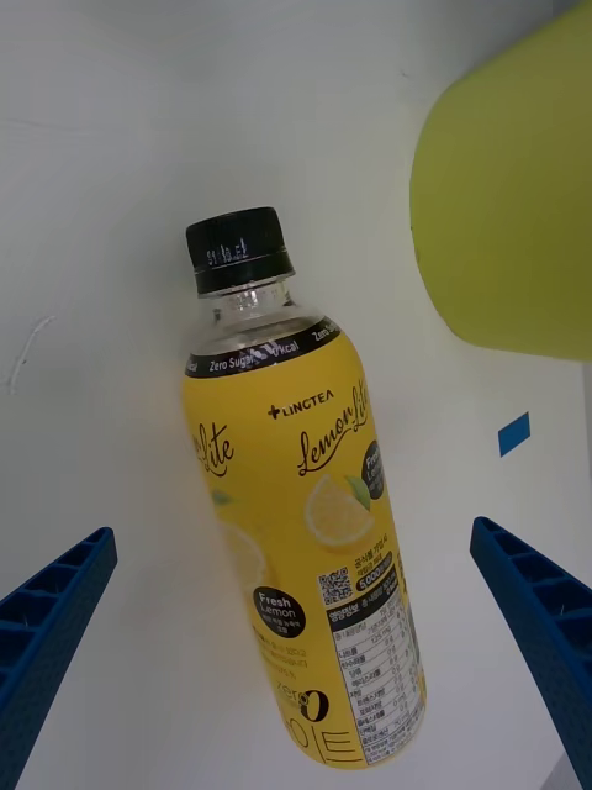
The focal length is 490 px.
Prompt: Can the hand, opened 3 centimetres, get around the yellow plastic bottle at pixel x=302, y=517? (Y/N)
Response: N

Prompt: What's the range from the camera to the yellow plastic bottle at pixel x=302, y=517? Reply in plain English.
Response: Seen from the camera, the yellow plastic bottle at pixel x=302, y=517 lies at a depth of 15.0 centimetres.

